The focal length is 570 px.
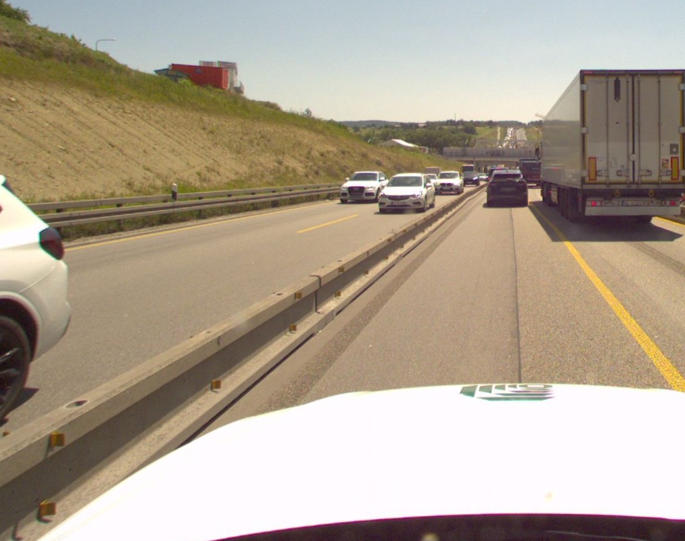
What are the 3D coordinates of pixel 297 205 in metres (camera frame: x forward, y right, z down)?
(27.70, -1.87, -3.01)

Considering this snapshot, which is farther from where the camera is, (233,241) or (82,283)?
(233,241)

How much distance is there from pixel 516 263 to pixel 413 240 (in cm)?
288

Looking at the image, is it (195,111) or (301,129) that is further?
(301,129)

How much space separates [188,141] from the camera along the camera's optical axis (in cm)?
3494

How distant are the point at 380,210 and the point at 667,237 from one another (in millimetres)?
13259

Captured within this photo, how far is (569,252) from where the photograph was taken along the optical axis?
392 inches

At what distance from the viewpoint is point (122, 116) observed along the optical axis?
32.3 m

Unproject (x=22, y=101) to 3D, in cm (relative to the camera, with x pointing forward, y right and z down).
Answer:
(2657, -1243, -700)

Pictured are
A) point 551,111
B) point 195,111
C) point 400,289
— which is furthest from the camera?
point 195,111

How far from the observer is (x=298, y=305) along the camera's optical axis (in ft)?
18.3

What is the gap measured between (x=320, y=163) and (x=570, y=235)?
4185cm

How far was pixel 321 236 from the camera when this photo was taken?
14.5 meters

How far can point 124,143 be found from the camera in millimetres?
28743

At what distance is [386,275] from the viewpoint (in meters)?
8.61

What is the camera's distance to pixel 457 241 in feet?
40.1

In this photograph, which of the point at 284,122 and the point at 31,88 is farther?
the point at 284,122

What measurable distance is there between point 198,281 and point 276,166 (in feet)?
110

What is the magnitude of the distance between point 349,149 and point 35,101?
48.2m

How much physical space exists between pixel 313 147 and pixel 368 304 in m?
51.6

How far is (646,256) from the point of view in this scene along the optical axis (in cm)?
914

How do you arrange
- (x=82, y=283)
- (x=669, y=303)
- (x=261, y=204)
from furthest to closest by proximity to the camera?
(x=261, y=204), (x=669, y=303), (x=82, y=283)

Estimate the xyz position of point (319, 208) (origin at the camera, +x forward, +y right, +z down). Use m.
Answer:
(25.95, -0.81, -2.67)
